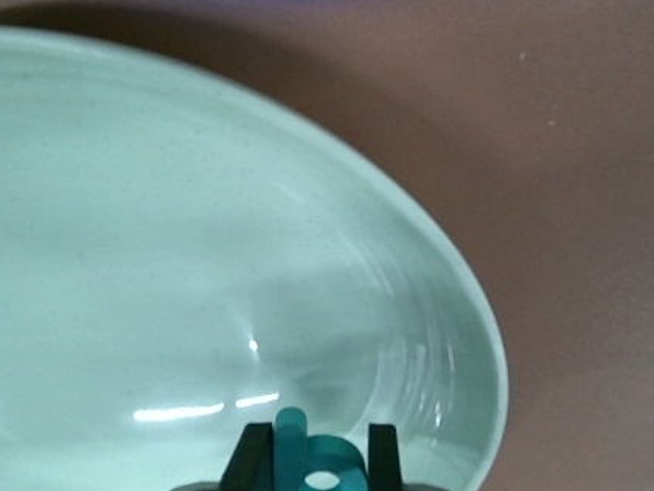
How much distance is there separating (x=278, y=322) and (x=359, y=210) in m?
0.043

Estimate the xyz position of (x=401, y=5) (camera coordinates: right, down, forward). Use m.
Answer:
(0.014, -0.045, 0.112)

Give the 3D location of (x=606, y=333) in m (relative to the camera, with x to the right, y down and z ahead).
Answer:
(0.077, 0.024, 0.161)

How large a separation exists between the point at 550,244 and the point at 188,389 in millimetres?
105

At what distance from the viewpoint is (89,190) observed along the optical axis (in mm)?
132

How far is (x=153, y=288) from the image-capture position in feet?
0.489

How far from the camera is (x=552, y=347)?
0.164 m

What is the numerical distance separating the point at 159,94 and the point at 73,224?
4.3 centimetres

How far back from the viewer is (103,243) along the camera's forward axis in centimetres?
14.1

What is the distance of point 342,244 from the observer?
138 mm

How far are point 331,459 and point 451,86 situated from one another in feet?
0.301

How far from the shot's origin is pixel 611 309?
15.6 centimetres

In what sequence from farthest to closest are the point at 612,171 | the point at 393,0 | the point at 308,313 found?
the point at 308,313 > the point at 612,171 > the point at 393,0

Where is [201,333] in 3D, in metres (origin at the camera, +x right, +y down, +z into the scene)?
(-0.032, 0.023, 0.158)

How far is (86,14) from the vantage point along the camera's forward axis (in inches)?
4.52

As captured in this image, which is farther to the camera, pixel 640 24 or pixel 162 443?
pixel 162 443

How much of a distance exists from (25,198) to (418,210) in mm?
85

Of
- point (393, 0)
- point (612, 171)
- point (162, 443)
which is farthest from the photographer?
point (162, 443)

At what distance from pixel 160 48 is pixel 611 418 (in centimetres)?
16.5

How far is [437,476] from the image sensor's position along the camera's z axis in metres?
0.167

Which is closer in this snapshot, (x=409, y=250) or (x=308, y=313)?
(x=409, y=250)

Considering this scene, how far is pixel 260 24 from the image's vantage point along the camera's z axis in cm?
11.5

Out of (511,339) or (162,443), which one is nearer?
(511,339)
